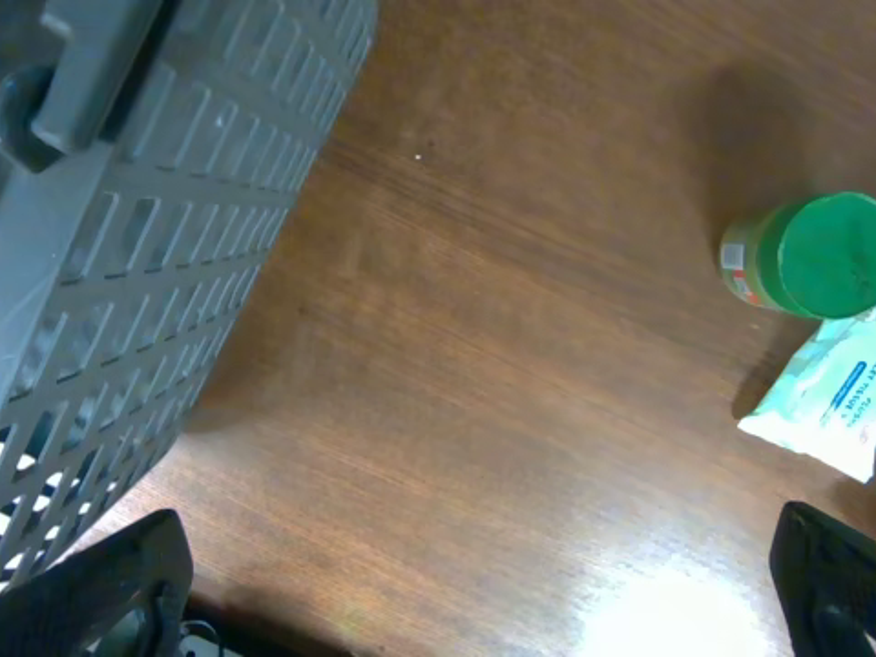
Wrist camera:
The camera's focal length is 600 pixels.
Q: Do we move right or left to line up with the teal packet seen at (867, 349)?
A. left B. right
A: B. right
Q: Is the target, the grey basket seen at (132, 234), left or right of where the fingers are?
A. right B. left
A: B. left
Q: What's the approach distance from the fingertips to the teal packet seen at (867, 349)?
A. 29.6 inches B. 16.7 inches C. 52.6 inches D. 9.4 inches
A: D. 9.4 inches
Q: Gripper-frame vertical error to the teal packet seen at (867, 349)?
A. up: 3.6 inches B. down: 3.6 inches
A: B. down: 3.6 inches
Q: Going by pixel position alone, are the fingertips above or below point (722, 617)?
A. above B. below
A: A. above
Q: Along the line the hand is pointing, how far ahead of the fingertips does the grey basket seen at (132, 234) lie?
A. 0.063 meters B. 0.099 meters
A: B. 0.099 meters
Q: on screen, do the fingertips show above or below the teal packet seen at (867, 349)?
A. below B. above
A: A. below
